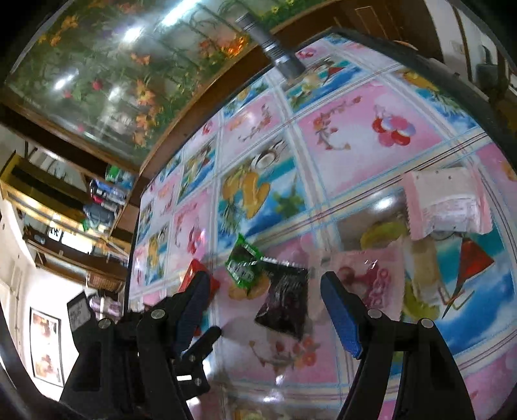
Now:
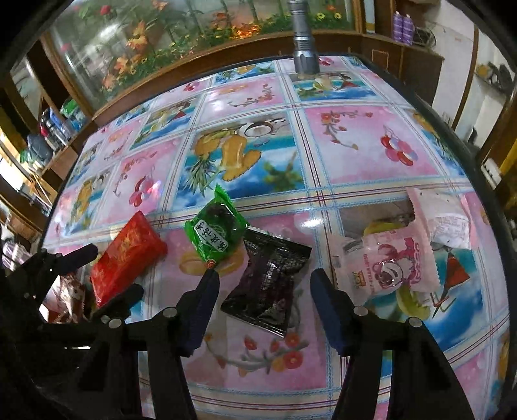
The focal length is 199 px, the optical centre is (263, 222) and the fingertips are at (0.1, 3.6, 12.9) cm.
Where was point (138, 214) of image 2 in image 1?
[193, 261]
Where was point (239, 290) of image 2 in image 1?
[265, 308]
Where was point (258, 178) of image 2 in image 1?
[271, 209]
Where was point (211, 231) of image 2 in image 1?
[239, 268]
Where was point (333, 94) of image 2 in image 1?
[321, 90]
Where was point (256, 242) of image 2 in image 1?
[270, 270]
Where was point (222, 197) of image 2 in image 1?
[242, 238]
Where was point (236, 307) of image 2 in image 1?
[264, 321]
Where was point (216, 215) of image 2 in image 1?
[240, 254]
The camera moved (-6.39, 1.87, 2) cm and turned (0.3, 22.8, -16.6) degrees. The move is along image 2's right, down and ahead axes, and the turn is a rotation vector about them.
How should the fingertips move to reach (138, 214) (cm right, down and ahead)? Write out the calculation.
Same point in image 1: (193, 261)
Lens distortion: too large to triangulate
Estimated depth ~ 16.6 cm
Right of the camera ~ -12.2 cm
Down from the camera ~ -0.8 cm
From the fingertips = (right, down, depth) - fingertips = (-12.2, -0.8, 16.6) - (0.1, 3.6, 12.9) = (-12.3, -4.4, 3.7) cm
If I closed now, would that point be between the fingertips? no
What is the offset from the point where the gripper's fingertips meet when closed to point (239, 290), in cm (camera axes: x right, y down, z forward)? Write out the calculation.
Same point in image 1: (265, 308)
Lens distortion: small
Corrected for the turn = (265, 308) rotated by (-0.3, -22.8, 16.6) degrees = (154, 303)
Disparity in x = 154 - 239 = -85 px
Pixels from centre = 154 - 263 = -109 px
Depth = (focal length * move right - pixels from centre * move ahead) / disparity = (199 * (-6.39) - (-109) * 2) / (-85) = (-1271.61 - (-218)) / (-85) = -1053.61 / (-85) = 12.4 cm
Right of the camera ~ -1.6 cm
Down from the camera ~ 4.4 cm
From the fingertips = (right, down, depth) - fingertips = (-1.6, 4.4, 12.4) - (0.1, 3.6, 12.9) = (-1.7, 0.8, -0.5) cm
If I closed now, would that point be between the fingertips? yes
